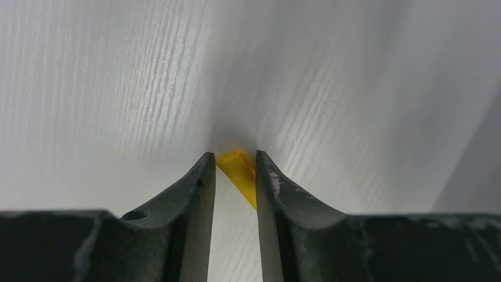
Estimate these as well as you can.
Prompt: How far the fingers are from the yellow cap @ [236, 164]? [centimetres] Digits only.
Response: 0.3

